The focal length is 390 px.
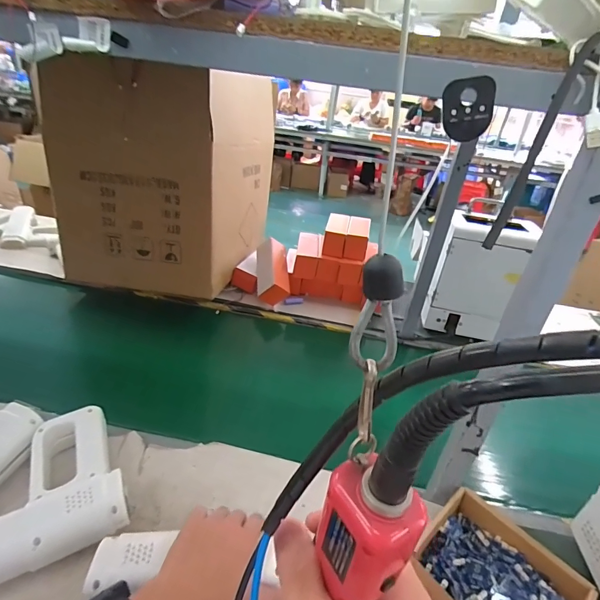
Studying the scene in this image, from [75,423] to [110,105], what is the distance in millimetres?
626

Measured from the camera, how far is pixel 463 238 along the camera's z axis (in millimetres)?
875

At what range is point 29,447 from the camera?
1.768ft

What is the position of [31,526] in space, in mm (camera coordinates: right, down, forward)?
(-295, 249, 429)

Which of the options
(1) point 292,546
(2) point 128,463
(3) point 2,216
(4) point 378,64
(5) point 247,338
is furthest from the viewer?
(3) point 2,216

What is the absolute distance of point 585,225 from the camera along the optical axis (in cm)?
35.6

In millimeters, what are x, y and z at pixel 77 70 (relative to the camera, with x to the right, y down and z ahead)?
(-435, -449, 764)

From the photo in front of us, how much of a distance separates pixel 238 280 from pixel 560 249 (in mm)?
800

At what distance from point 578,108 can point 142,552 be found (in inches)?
23.99

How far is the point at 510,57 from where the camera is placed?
1.092 feet

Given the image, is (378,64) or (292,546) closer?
(292,546)

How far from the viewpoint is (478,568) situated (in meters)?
0.471

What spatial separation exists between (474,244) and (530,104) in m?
0.562

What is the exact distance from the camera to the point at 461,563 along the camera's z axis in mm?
477

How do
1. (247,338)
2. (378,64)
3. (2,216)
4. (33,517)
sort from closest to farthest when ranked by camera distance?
(378,64) → (33,517) → (247,338) → (2,216)

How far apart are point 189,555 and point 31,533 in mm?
179

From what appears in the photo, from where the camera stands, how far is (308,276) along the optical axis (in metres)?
1.034

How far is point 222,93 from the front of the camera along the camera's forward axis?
0.833m

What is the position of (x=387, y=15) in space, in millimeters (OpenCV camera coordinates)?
(83, -270, 371)

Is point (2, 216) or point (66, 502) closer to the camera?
point (66, 502)

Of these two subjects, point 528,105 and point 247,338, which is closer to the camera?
point 528,105

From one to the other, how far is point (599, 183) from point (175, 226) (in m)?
0.766

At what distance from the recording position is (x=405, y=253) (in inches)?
54.20
